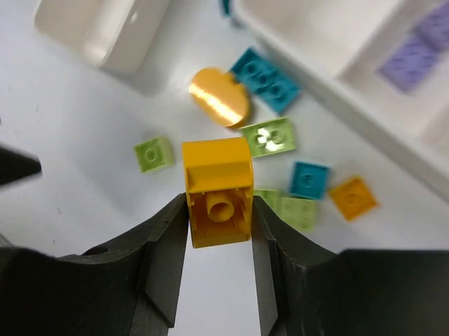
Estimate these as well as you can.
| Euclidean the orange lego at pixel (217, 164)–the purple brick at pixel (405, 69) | 21 centimetres |
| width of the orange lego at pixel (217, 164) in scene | 3 centimetres |
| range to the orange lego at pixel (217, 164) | 12 centimetres |
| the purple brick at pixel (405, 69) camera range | 24 centimetres |
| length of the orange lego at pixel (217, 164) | 5 centimetres |
